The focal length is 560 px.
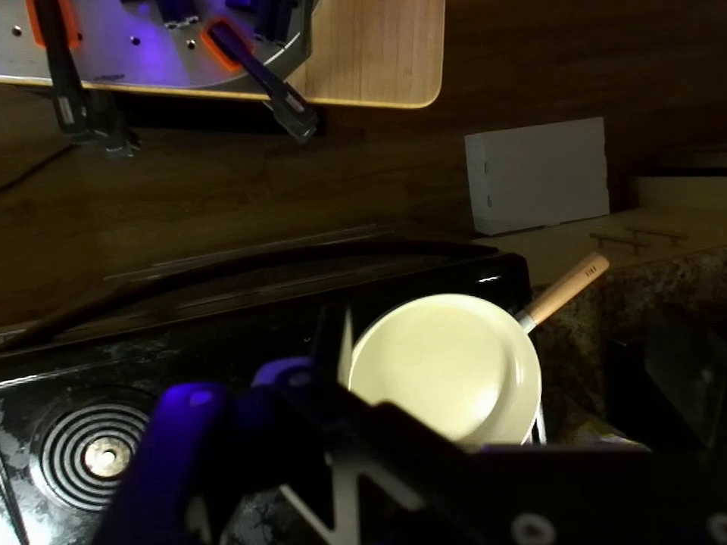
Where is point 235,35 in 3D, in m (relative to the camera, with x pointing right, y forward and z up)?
(-0.105, 0.470, 0.197)

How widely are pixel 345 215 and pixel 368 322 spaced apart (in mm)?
933

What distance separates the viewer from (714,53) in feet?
6.078

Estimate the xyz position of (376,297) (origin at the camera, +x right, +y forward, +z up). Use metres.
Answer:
(0.019, 0.780, -0.035)

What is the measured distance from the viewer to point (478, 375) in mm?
816

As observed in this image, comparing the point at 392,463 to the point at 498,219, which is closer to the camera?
the point at 392,463

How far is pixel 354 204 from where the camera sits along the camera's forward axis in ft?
5.528

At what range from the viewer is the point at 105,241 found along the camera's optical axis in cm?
155.6

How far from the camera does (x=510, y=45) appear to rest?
5.611ft

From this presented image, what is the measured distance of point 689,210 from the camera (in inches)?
62.08

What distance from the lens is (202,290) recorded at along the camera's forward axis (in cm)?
82.8

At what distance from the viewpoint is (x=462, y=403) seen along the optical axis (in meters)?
0.820

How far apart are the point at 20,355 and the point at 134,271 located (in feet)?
2.895

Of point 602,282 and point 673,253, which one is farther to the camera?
point 673,253

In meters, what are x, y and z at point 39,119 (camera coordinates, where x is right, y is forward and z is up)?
(-0.827, 1.482, 0.391)

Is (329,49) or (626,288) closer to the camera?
(329,49)

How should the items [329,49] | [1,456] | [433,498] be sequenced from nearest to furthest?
[433,498] < [329,49] < [1,456]

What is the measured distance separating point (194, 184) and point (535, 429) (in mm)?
1144

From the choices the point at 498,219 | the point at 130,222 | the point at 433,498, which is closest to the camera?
the point at 433,498

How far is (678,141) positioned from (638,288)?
114.5cm

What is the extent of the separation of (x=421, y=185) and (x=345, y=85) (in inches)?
46.47

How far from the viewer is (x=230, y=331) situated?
29.51 inches

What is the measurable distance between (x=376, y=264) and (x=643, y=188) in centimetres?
134.0
